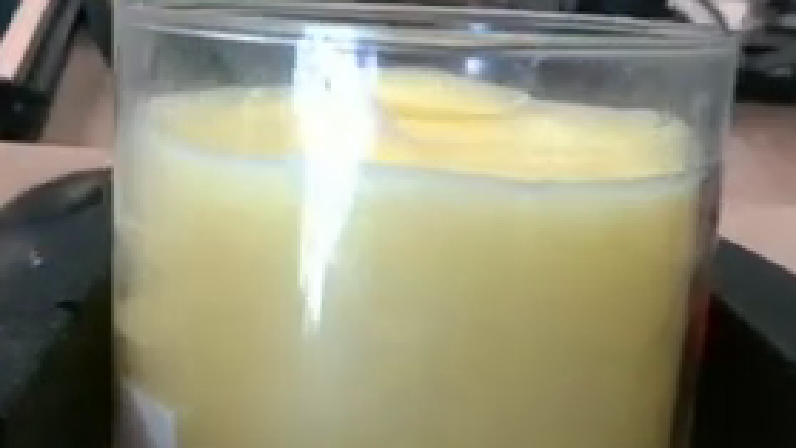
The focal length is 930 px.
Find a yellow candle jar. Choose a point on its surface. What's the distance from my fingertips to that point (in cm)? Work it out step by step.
Where the fingertips would meet: at (376, 249), depth: about 11.0 cm
Yellow candle jar: at (415, 292), depth: about 6.8 cm
Ahead = object depth - fingertip depth = 6.8 - 11.0 = -4.2 cm
Right of the fingertips: about -0.1 cm
Down from the fingertips: about -0.4 cm
Total distance = sqrt(ahead^2 + right^2 + down^2) = sqrt((-4.2)^2 + (-0.1)^2 + (-0.4)^2) = 4.2 cm
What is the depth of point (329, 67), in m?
0.069
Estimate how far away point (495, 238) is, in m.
0.068
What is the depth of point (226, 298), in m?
0.072
